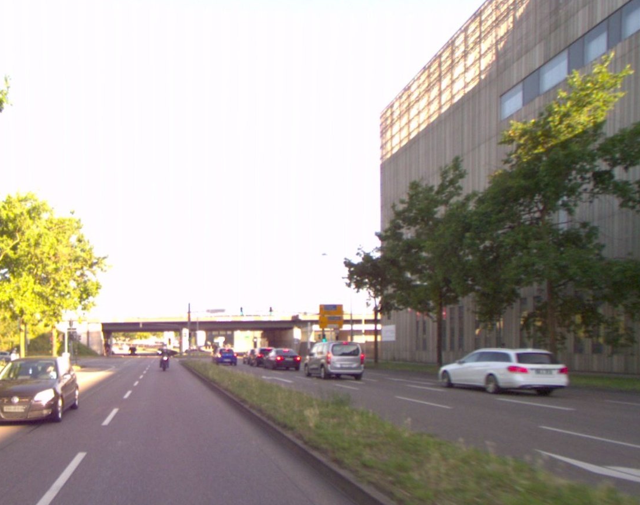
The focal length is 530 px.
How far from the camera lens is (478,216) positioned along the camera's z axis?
27.3m

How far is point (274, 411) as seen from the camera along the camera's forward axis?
35.8 feet

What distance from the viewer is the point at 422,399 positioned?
16.9 metres

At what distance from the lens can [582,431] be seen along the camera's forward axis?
37.5 feet

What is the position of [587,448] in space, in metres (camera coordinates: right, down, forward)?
(3.89, 3.08, 9.27)

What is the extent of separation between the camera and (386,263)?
38.1m

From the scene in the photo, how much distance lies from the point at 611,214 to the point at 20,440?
1332 inches

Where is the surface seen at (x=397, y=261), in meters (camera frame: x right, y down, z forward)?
(4.57, 0.86, 39.27)

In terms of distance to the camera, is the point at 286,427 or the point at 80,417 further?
the point at 80,417

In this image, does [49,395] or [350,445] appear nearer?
[350,445]

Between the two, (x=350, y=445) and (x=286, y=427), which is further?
(x=286, y=427)

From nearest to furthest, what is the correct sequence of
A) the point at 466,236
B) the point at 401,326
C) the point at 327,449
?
1. the point at 327,449
2. the point at 466,236
3. the point at 401,326

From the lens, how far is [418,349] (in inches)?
2146

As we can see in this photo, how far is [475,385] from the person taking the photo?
20.2 m

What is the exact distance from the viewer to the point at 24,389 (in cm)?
949

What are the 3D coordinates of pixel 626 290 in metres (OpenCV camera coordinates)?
(10.81, 1.79, 24.34)

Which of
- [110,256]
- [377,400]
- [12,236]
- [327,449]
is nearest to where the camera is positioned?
[327,449]

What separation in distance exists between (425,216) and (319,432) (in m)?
28.7

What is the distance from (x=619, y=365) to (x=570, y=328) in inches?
192

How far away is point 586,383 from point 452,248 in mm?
11548

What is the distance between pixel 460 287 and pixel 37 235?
22622 millimetres

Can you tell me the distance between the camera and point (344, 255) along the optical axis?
43239 mm

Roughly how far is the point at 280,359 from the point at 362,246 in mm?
13353
